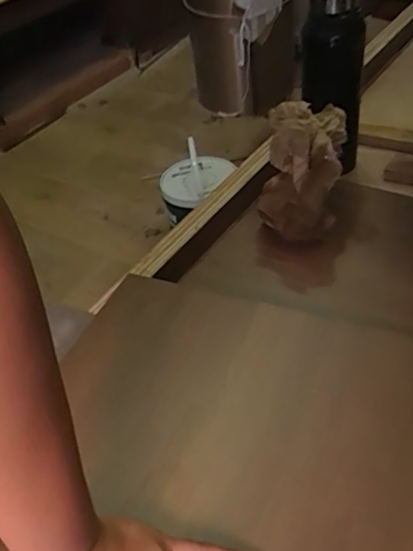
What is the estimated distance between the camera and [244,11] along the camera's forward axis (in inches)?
72.71

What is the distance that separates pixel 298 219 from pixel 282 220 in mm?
28

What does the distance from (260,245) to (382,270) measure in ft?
0.539

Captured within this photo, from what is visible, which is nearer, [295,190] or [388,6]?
[295,190]

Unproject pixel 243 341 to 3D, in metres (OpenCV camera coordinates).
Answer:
(0.040, 0.072, 0.582)

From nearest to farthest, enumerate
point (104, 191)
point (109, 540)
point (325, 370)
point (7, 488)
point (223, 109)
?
point (7, 488), point (109, 540), point (325, 370), point (104, 191), point (223, 109)

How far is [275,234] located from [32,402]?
1.662 feet

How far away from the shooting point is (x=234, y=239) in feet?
2.467

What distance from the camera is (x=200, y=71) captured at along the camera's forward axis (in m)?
2.191

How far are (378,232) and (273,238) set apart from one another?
5.53 inches

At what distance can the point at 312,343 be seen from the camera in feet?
1.863

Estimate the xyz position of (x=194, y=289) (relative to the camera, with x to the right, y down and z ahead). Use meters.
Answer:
(-0.014, 0.017, 0.653)

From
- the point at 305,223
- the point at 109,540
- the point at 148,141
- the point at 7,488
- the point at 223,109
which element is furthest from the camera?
the point at 223,109

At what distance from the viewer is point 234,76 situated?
195.4cm

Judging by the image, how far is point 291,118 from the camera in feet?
2.272

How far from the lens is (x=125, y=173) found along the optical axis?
1679 millimetres

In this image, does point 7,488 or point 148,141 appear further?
point 148,141

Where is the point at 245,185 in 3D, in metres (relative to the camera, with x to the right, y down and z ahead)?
(0.057, -0.131, 0.792)

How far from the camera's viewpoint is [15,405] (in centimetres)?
27.9

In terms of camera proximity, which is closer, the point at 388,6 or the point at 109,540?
the point at 109,540

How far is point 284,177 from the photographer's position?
0.719m

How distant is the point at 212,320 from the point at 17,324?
0.354m

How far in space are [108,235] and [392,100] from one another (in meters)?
0.796
